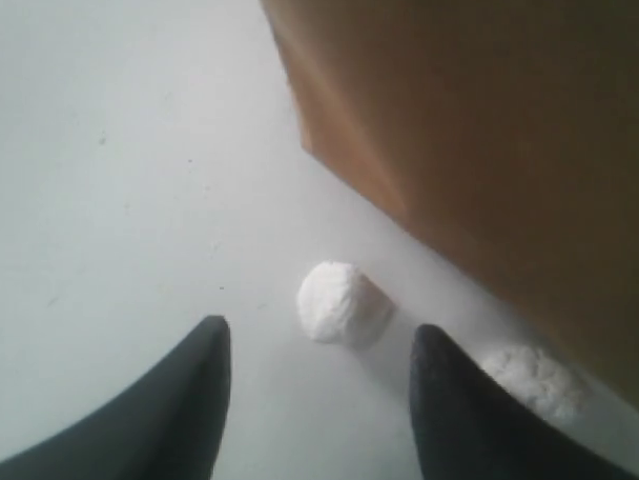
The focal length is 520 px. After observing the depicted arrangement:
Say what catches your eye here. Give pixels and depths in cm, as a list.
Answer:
- white crumpled ball [345, 301]: 12.7 cm

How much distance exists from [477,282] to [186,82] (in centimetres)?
9.9

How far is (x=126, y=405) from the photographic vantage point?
8.0cm

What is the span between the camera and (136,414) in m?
0.078

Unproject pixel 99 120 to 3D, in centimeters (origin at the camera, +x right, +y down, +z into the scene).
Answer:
(-6.4, -3.5, 15.1)

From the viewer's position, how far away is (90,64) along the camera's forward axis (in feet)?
0.498

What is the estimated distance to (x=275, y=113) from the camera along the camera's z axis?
14.7 cm

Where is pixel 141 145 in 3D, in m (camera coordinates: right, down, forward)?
(-0.051, -0.027, 0.150)

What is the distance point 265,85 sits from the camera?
14.7cm

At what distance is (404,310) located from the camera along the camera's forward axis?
14.2 centimetres

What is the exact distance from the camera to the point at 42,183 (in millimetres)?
152

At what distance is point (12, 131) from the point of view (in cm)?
15.3

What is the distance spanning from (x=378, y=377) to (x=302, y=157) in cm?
6.4

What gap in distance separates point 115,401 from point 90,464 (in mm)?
18

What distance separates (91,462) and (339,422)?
8.7 centimetres
